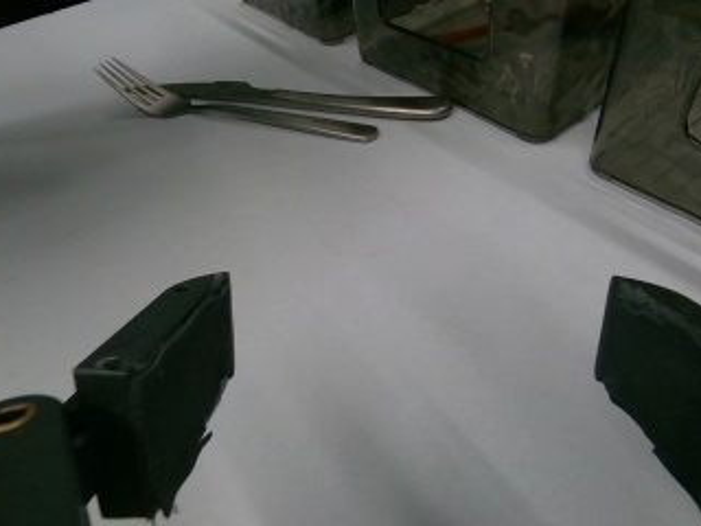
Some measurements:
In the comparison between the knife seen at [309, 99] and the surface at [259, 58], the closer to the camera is the knife seen at [309, 99].
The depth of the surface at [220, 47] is 365 mm.
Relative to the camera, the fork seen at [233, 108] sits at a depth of 291 mm.
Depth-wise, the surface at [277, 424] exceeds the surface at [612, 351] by 65 mm.
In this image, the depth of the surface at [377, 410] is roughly 150 mm.
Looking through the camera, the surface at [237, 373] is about 168 mm away.
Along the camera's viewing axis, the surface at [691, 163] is 169 mm out.
